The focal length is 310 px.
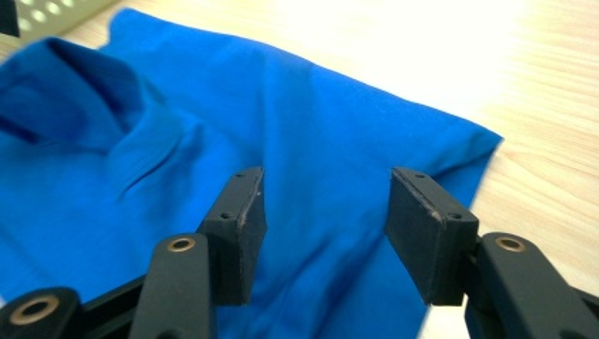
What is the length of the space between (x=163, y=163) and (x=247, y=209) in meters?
0.131

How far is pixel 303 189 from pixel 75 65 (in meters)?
0.172

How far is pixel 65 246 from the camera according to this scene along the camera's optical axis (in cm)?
16.8

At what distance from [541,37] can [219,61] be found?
10.16 inches

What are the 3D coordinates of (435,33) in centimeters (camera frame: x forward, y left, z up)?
(25.9, -11.6, 11.6)

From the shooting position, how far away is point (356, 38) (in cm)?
26.2

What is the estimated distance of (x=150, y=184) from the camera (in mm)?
181

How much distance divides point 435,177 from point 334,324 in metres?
0.098

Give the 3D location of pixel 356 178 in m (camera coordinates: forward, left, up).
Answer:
(0.174, -0.033, -0.005)

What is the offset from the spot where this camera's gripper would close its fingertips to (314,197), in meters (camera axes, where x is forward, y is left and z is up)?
(0.058, 0.000, -0.009)

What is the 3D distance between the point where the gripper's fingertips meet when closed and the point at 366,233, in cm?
5.5

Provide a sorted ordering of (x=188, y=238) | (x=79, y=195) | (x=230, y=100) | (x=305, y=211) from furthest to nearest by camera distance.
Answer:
1. (x=230, y=100)
2. (x=79, y=195)
3. (x=305, y=211)
4. (x=188, y=238)

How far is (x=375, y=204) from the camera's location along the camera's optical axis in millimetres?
164

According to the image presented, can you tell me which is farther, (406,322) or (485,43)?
(485,43)

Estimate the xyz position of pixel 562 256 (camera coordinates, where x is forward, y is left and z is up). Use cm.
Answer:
(14.6, -12.7, -4.2)

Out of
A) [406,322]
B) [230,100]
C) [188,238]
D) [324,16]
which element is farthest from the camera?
[324,16]

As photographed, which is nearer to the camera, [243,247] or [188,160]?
[243,247]

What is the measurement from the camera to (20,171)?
0.200 m

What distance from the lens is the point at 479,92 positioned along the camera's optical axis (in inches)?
8.44

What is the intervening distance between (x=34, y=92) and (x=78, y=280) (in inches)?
4.95

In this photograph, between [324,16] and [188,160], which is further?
[324,16]

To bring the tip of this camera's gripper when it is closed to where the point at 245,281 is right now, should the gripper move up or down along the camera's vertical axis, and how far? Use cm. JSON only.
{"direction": "down", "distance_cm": 2.1}

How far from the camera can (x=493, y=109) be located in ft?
0.670

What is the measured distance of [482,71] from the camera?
0.743 feet

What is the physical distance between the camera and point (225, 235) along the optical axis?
0.072 meters

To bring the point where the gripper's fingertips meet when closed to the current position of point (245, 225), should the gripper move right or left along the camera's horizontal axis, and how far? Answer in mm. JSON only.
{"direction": "left", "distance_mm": 22}

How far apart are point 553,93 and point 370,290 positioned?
0.618 feet
